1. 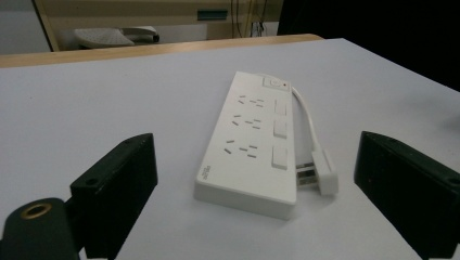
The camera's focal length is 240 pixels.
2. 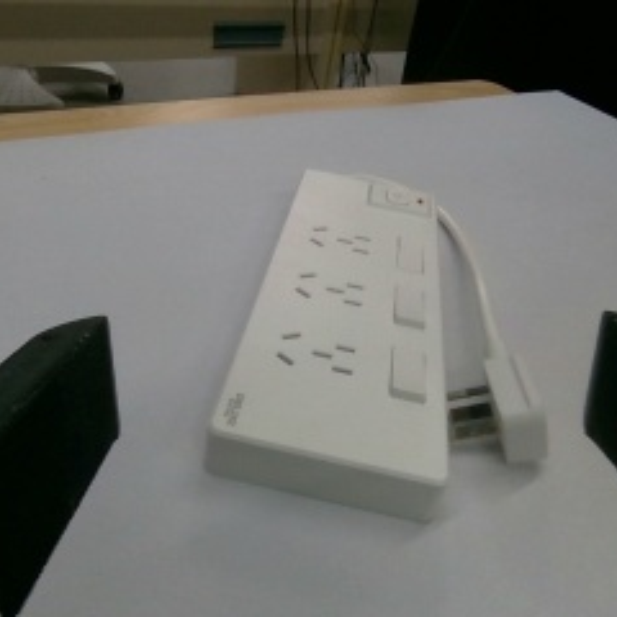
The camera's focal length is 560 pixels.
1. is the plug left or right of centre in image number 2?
Right.
